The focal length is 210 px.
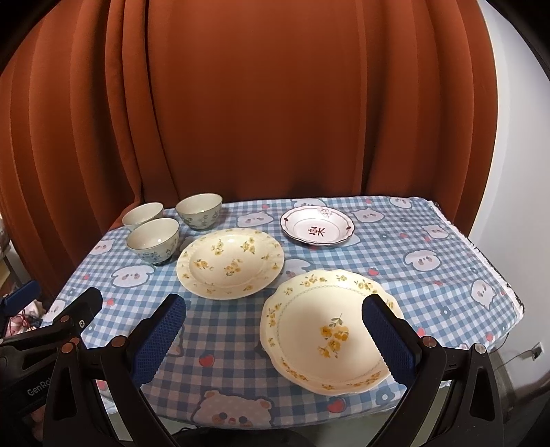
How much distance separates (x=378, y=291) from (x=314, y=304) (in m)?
0.110

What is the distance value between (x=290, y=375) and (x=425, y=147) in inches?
31.35

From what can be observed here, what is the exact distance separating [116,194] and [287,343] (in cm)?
75.8

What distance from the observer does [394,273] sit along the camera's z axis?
0.385m

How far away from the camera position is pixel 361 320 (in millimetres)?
297

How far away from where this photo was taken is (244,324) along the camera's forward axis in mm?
309

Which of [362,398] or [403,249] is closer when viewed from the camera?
[362,398]

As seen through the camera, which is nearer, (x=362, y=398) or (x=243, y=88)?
(x=362, y=398)

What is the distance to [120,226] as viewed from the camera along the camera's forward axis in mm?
571

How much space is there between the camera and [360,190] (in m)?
0.666

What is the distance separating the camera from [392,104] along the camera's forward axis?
484 mm

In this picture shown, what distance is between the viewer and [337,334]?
278mm

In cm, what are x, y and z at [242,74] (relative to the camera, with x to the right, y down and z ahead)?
(-8.1, -42.7, 43.6)

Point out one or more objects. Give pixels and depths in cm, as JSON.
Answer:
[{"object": "small red-patterned plate", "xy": [317, 230], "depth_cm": 51.5}, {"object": "scalloped plate", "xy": [329, 326], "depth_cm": 29.2}, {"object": "round flowered plate", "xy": [230, 263], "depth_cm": 41.9}, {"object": "bench", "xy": [395, 247], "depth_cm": 45.7}]

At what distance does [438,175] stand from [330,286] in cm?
66.4

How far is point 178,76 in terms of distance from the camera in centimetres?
41.2

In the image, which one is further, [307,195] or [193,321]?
[307,195]

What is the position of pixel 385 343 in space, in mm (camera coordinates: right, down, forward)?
(51, 49, 77)
